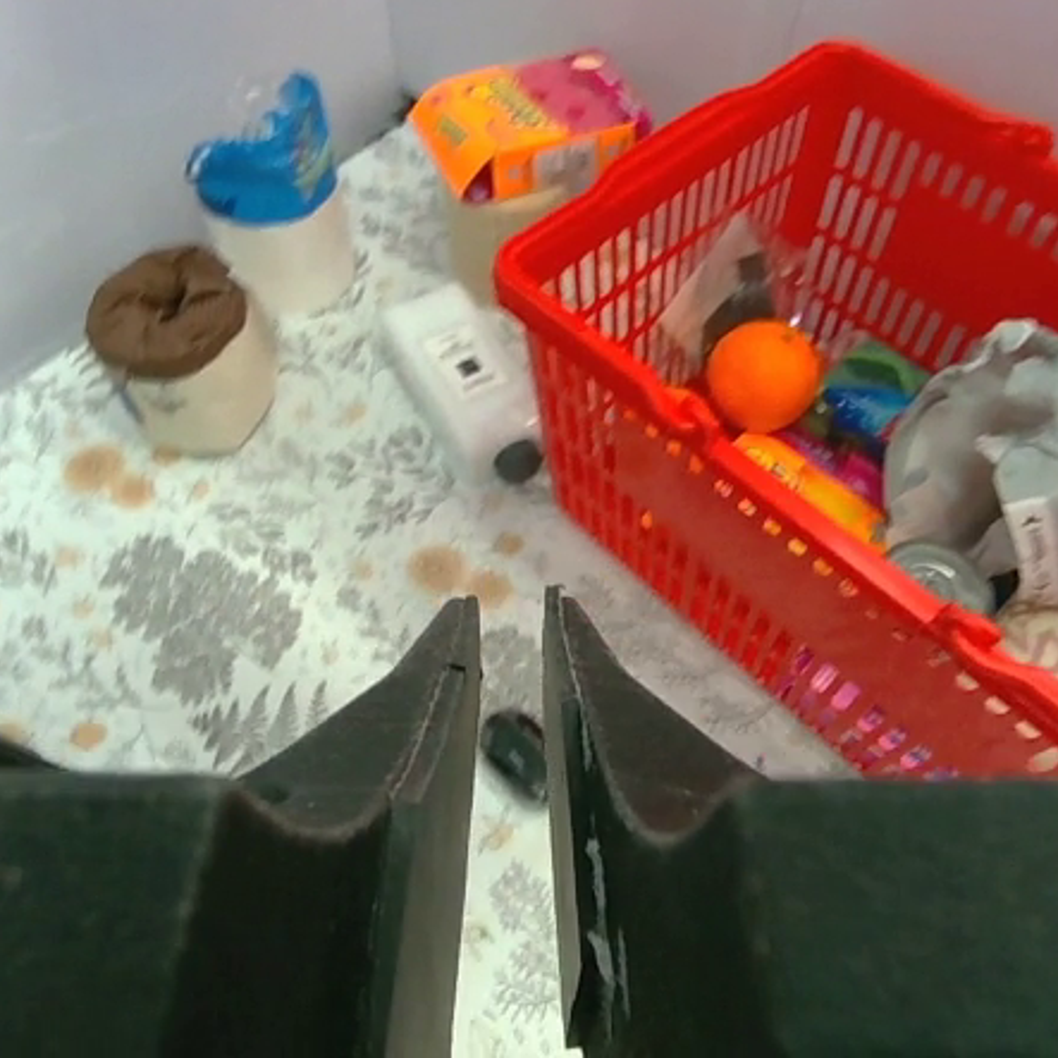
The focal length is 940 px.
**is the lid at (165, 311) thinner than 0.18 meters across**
Yes.

